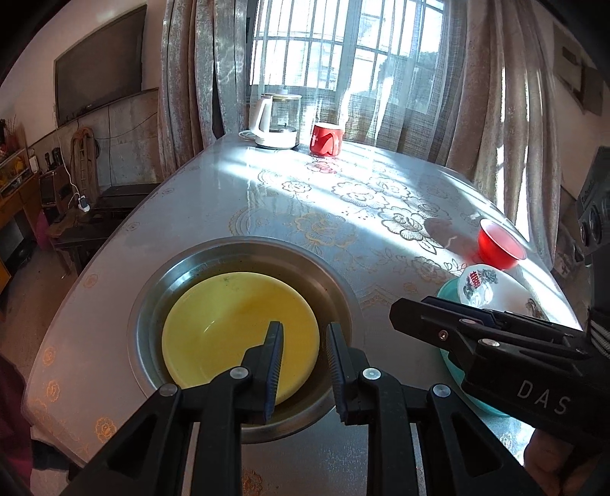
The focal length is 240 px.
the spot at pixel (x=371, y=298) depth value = 25.2 centimeters.
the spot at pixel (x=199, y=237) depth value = 29.9 centimeters.
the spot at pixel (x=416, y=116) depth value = 88.8 centimeters.
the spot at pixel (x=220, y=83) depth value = 73.2 centimeters.
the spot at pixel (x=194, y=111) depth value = 83.2 centimeters.
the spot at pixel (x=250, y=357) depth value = 9.3 centimeters.
